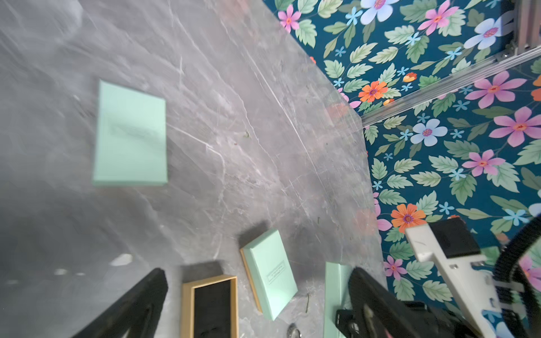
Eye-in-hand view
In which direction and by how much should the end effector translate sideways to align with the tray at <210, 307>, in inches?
1.9 in to the left

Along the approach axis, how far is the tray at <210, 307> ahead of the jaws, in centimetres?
4.4 cm

